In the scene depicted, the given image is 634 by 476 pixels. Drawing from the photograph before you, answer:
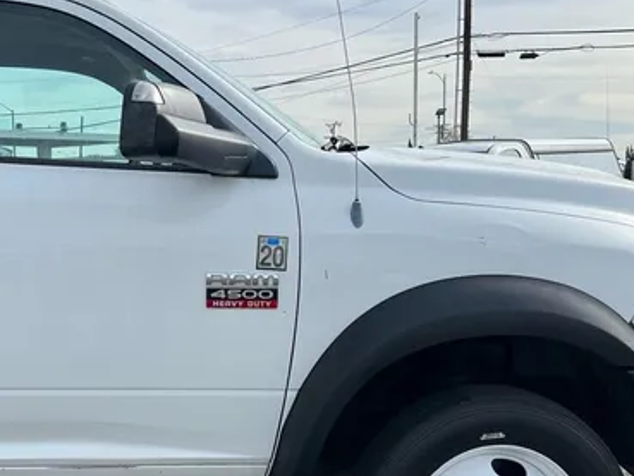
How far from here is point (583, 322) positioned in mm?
3104

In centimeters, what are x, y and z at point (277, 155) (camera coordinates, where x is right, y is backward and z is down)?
(-12, -310, -25)

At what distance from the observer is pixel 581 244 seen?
10.5ft

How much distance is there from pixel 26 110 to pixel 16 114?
1.4 inches

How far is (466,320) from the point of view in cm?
307

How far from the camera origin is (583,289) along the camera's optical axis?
3196mm

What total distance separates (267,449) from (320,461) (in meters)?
0.32

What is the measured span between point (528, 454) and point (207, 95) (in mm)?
1521

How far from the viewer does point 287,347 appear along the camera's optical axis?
3.06 meters

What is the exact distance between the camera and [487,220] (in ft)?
10.4

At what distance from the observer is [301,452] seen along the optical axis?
3.10 meters

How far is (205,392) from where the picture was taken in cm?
305

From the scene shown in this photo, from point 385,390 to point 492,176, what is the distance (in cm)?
79

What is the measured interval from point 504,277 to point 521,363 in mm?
394

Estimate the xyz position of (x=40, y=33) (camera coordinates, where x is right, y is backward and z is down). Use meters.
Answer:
(-0.88, -3.14, -0.65)

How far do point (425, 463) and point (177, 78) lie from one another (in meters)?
1.43

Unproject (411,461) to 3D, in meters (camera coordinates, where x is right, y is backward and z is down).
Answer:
(0.29, -3.12, 0.70)

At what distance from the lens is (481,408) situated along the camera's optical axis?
10.4 feet
